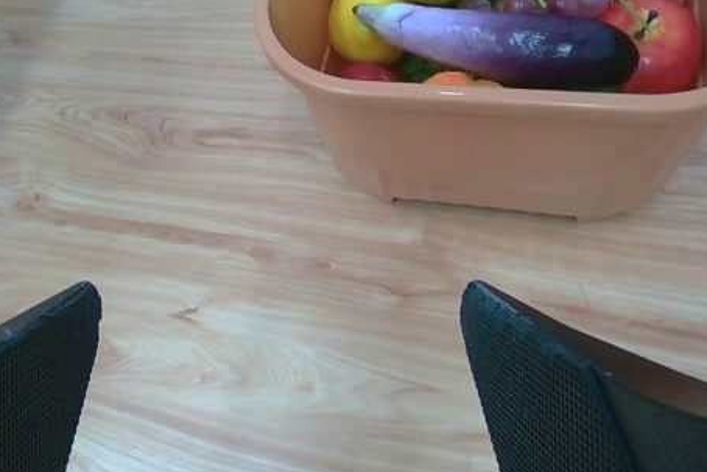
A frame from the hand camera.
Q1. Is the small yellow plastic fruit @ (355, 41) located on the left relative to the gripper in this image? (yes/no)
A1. No.

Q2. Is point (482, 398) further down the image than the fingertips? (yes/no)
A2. Yes.

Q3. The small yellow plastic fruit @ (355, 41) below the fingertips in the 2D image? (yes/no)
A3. No.

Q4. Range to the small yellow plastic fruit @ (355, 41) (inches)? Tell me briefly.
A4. Roughly 16.4 inches from the viewpoint.

